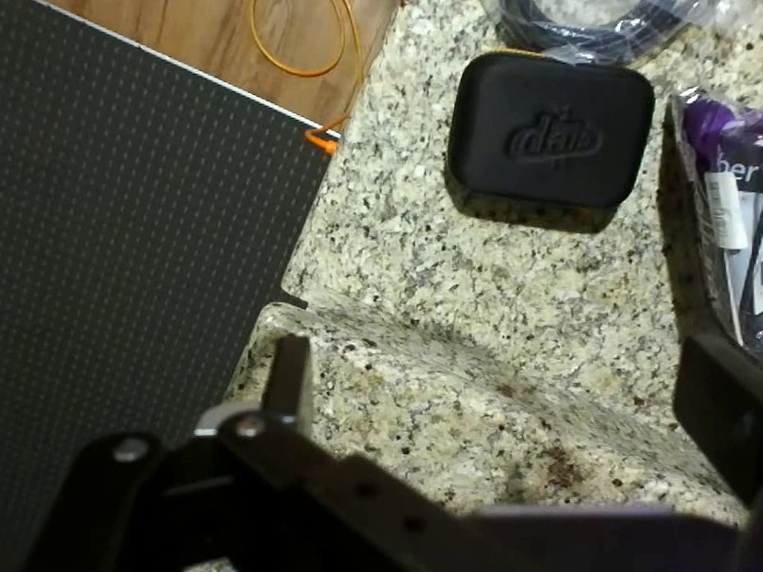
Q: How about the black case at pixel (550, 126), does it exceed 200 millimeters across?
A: No.
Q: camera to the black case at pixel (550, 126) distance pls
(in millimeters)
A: Around 464 millimeters.
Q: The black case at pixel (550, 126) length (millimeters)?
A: Around 133 millimeters.
